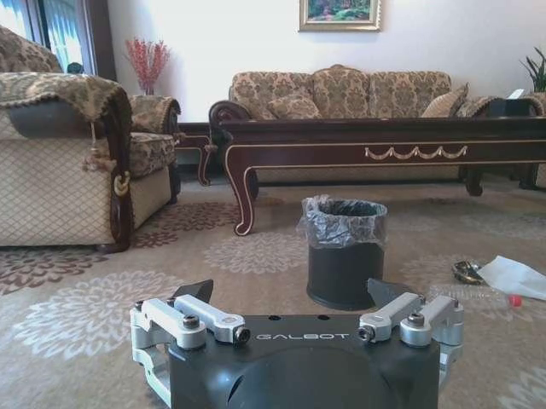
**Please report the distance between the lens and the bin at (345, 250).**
0.85 metres

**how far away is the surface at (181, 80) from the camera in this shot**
3.31 metres

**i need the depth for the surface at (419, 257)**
1.25 metres

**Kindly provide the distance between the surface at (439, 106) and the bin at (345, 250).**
2.49 metres

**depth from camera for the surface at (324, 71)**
3.15 metres

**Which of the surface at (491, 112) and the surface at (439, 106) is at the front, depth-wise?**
the surface at (491, 112)

